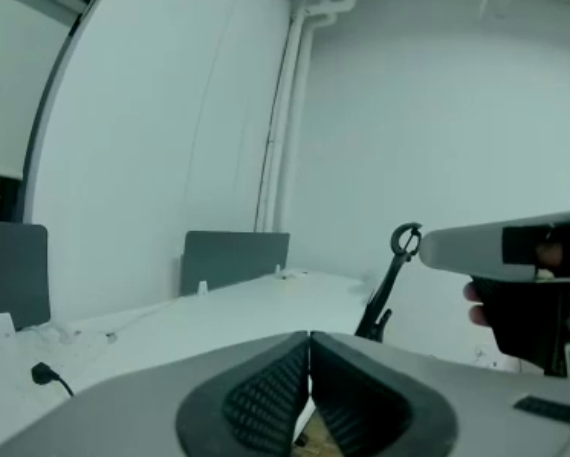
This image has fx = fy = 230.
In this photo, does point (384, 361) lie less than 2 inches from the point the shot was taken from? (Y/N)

N.

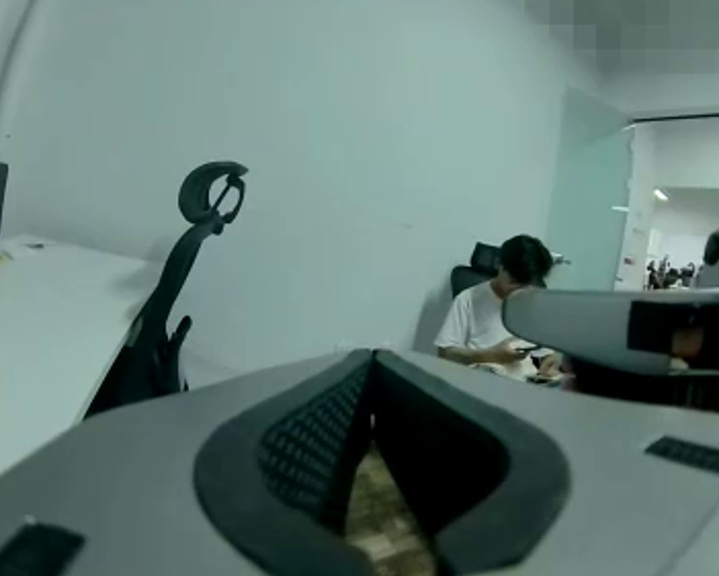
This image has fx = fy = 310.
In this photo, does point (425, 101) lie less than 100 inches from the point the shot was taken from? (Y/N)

Y.

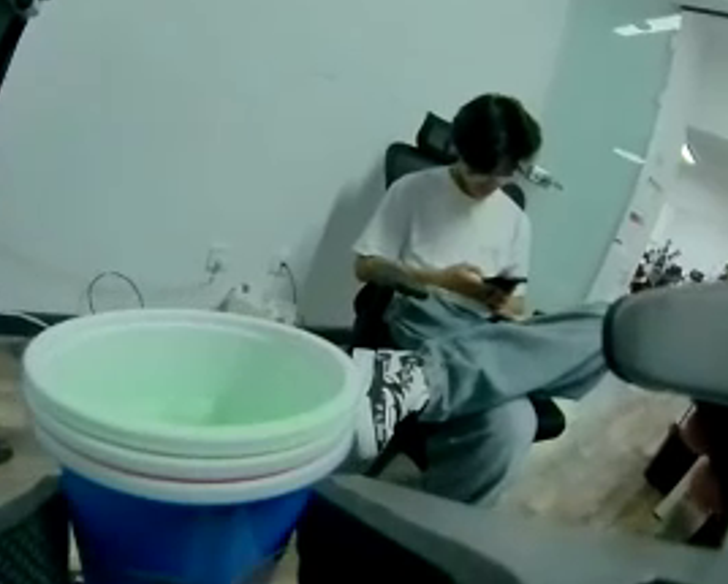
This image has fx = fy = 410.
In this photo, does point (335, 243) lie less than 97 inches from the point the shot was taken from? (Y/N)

Y.

